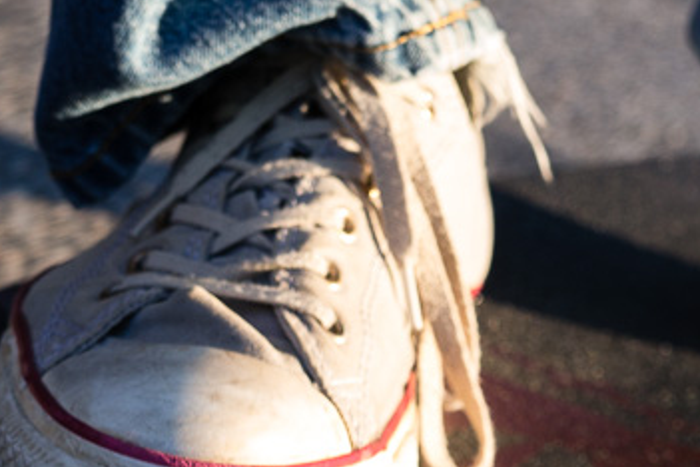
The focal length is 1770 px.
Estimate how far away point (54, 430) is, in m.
0.426
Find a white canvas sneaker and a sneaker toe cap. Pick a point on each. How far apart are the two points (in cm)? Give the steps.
White canvas sneaker: at (256, 352), depth ≈ 44.3 cm
Sneaker toe cap: at (202, 404), depth ≈ 42.5 cm
Offset across the image ≈ 1.7 cm
Depth offset = 44.3 − 42.5 = 1.8 cm
Total distance = √(offset across the image² + depth offset²) = √(1.7² + 1.8²) = 2.5 cm
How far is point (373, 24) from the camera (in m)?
0.495
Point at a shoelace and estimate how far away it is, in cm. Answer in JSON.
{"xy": [304, 262], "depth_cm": 46.5}
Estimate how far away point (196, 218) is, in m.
0.479
